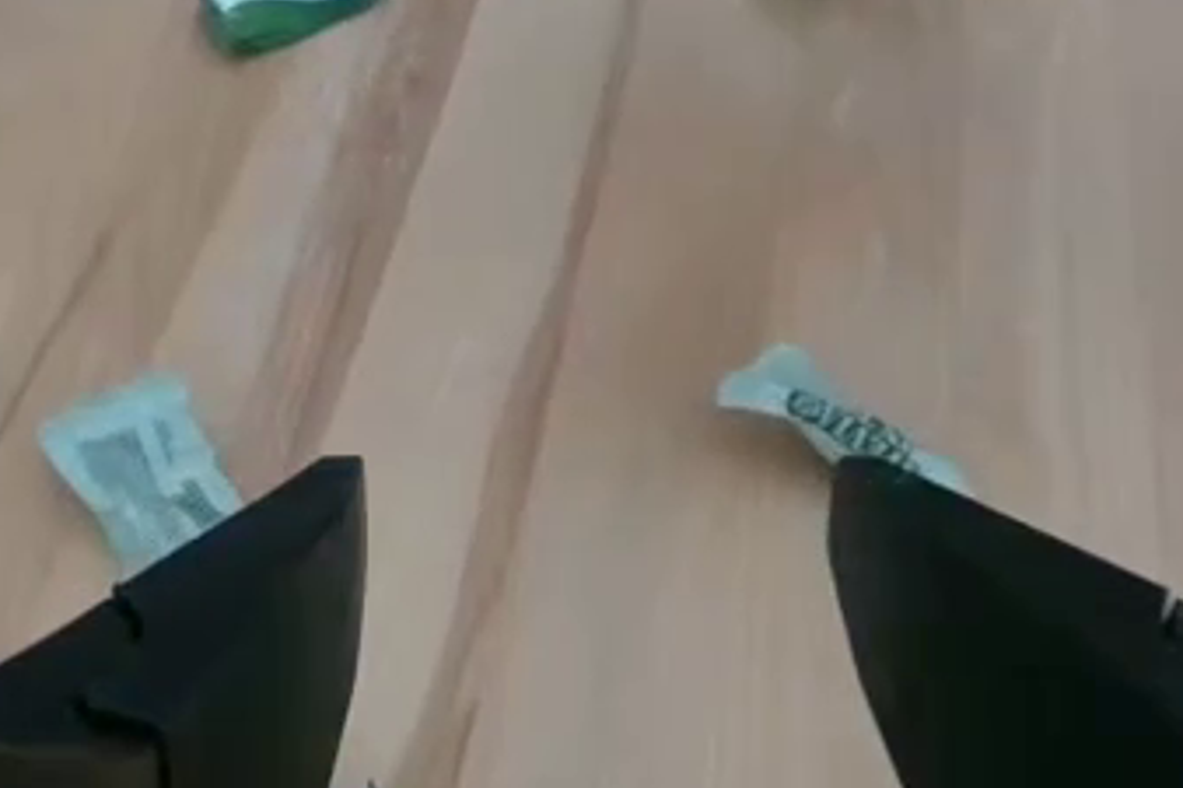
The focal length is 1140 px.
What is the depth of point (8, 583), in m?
0.238
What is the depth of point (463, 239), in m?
0.289
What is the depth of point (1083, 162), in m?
0.309
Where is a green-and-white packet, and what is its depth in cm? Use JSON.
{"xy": [778, 386], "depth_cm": 25.6}
